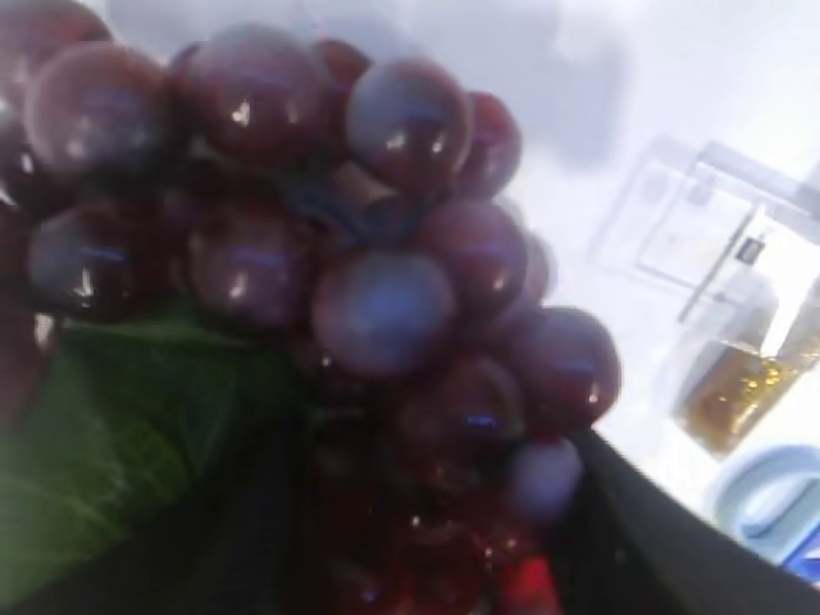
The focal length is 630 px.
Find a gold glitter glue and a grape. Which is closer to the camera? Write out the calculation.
Gold glitter glue: at (730, 397), depth ≈ 14.9 cm
Grape: at (385, 308), depth ≈ 8.2 cm
Compare the depths: 8.2 < 14.9
Answer: grape
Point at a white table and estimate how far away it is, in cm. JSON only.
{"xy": [590, 78], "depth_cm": 12.1}
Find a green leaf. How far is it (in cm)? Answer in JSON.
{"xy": [115, 449], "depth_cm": 9.2}
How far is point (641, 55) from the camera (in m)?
0.12
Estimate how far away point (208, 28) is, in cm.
10.9
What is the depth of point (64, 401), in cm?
9.4
